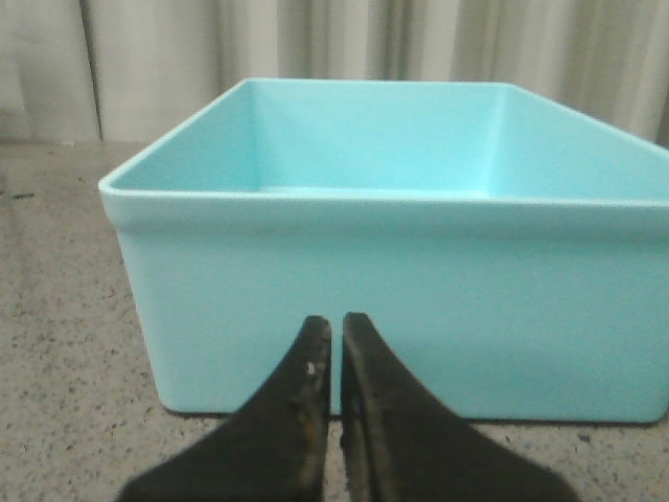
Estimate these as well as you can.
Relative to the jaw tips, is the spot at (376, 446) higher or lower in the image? In the image, the spot at (376, 446) appears lower than the jaw tips.
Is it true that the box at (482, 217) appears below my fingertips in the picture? No.
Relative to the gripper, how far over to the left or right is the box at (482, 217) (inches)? The left-right offset of the box at (482, 217) with respect to the end effector is 2.1 in to the right.
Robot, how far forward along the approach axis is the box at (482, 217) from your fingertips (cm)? Along where the gripper points, the separation between its tips and the box at (482, 217) is 7.1 cm.
